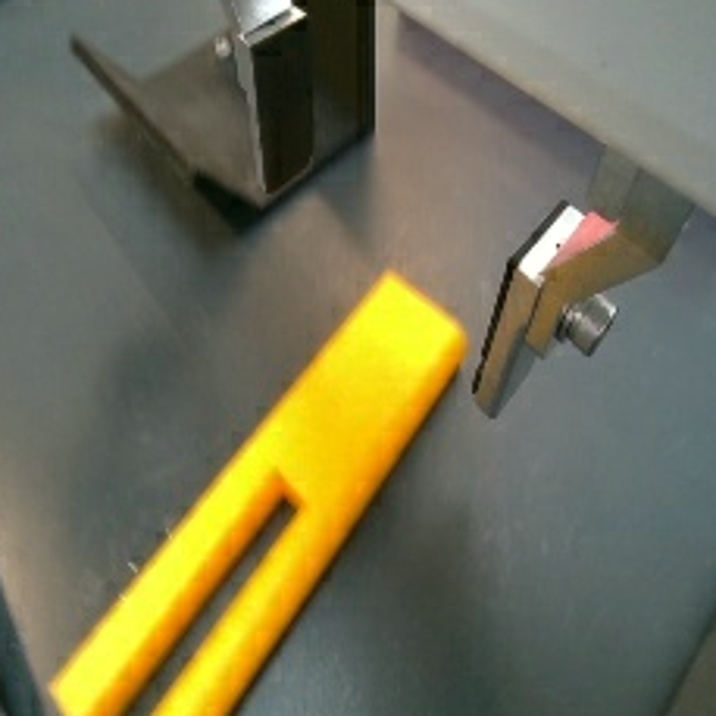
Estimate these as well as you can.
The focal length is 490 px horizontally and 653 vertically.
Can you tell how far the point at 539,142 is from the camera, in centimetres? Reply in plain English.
The camera sees the point at 539,142 at a depth of 25.6 centimeters.
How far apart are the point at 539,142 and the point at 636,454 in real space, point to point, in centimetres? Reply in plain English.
Between the point at 539,142 and the point at 636,454, the distance is 13.7 centimeters.
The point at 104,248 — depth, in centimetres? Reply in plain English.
From the viewpoint of this photo, the point at 104,248 is 22.9 centimeters away.
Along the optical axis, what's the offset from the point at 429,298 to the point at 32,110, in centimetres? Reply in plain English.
The depth offset of the point at 32,110 relative to the point at 429,298 is 7.5 centimeters.
